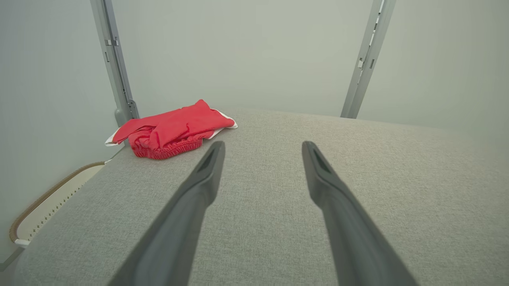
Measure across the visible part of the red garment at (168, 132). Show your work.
Physical size ≈ 18.5 cm
Opposite edges: (130, 144), (225, 117)
Size in pixels = √((225 - 130)² + (144 - 117)²) = 99 px
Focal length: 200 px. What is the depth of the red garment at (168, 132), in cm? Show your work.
Distance from the camera = focal length · physical size / size in pixels = 200 · 18.5 / 99 = 37.4 cm
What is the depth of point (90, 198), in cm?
27.1
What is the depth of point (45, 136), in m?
0.50
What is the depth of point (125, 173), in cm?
31.2
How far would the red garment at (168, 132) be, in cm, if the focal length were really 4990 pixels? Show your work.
Distance from the camera = focal length · physical size / size in pixels = 4990 · 18.5 / 99 = 932.5 cm
